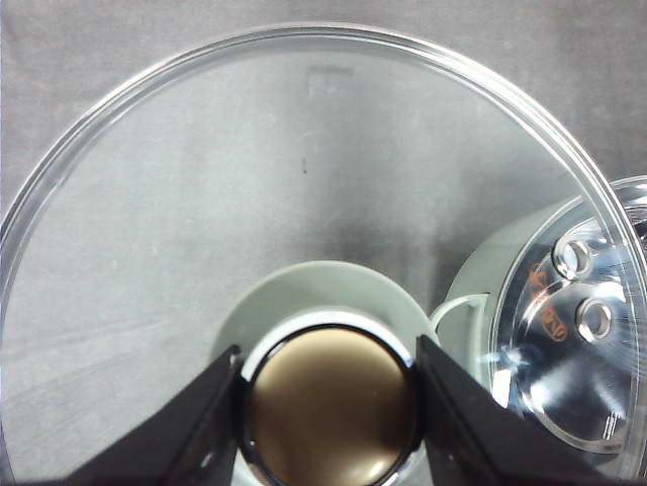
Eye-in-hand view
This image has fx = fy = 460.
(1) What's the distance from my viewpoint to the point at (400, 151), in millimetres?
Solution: 442 mm
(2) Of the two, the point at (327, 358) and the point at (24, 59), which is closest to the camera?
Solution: The point at (327, 358)
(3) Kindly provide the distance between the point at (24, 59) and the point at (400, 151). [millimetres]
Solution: 381 mm
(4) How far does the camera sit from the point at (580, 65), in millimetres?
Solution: 461 mm
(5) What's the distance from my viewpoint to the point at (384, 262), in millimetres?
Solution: 420 mm
